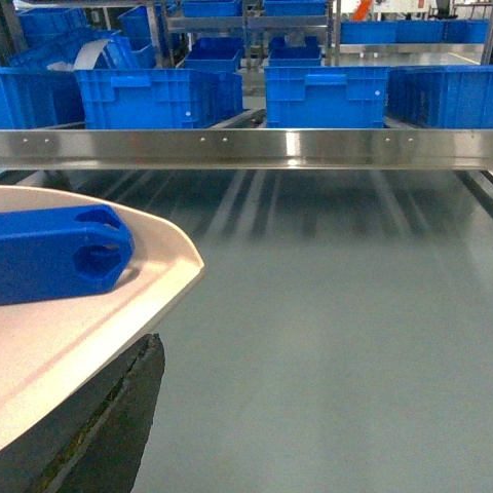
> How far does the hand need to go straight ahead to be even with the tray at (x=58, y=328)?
Roughly 0.104 metres.
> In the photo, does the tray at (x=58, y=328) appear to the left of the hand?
Yep.
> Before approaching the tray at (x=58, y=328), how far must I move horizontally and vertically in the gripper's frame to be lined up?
Left by 0.145 metres / down by 0.085 metres.
